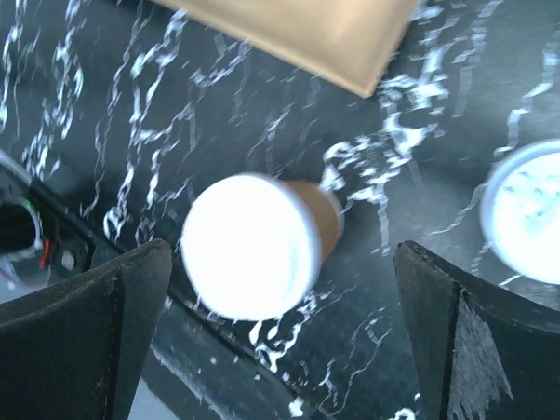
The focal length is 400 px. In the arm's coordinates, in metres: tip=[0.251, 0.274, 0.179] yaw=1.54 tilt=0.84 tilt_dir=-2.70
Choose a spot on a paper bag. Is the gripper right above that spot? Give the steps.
Paper bag: at (326, 20)
Going straight down, the gripper lands at: (391, 194)
Gap right in the image ≈ -0.023 m
Gap up in the image ≈ 0.106 m
Image right, in the arm's axes = (cos(yaw), sin(yaw)) = (cos(1.54), sin(1.54)) = (0.031, 1.000)
Image up, in the arm's axes = (-sin(yaw), cos(yaw)) = (-1.000, 0.031)
Move = gap right * image right + gap up * image up = -0.023 * (0.031, 1.000) + 0.106 * (-1.000, 0.031) = (-0.107, -0.020) m
New position = tip + move = (0.251, 0.274) + (-0.107, -0.020) = (0.144, 0.254) m
Length of the move = sqrt((-0.107)^2 + (-0.020)^2) = 0.109 m
Lined up (within 0.02 m)? 0.109 >= 0.02, so no
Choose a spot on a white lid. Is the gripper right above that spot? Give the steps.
White lid: at (249, 242)
Going straight down, the gripper lands at: (391, 194)
Gap right in the image ≈ -0.056 m
Gap up in the image ≈ -0.019 m
Image right, in the arm's axes = (cos(yaw), sin(yaw)) = (cos(1.54), sin(1.54)) = (0.031, 1.000)
Image up, in the arm's axes = (-sin(yaw), cos(yaw)) = (-1.000, 0.031)
Move = gap right * image right + gap up * image up = -0.056 * (0.031, 1.000) + (-0.019) * (-1.000, 0.031) = (0.017, -0.057) m
New position = tip + move = (0.251, 0.274) + (0.017, -0.057) = (0.268, 0.217) m
Length of the move = sqrt(0.017^2 + (-0.057)^2) = 0.059 m
Lined up (within 0.02 m)? 0.059 >= 0.02, so no
